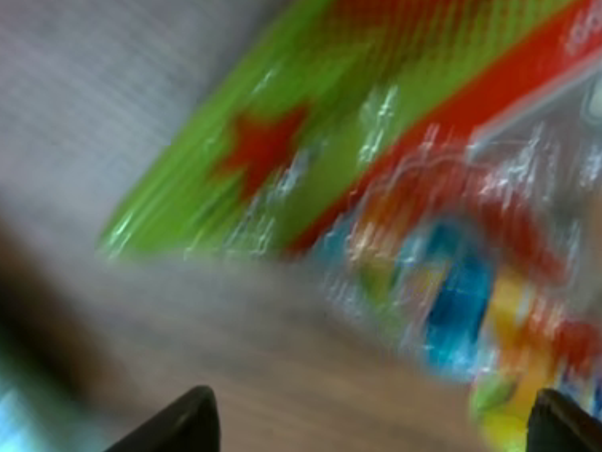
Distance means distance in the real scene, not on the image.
how far between the point at [16, 190] and the point at [40, 157]
Reply in plain English.
The straight-line distance between the point at [16, 190] and the point at [40, 157] is 0.4 in.
I'd like to know the distance between the point at [430, 214] and the point at [15, 248]. Reply in plain English.
A string stretched from the point at [430, 214] to the point at [15, 248] would measure 3.7 in.
How far is the point at [109, 173] from where the picture was taken? Reply in plain English.
The point at [109, 173] has a depth from the camera of 4.4 in.
Range to the point at [195, 128]? Reply in plain English.
The camera depth at the point at [195, 128] is 4.2 in.
How far does the point at [40, 157] lie from the point of view of this shot? Reply in plain English.
The camera is separated from the point at [40, 157] by 4.4 in.
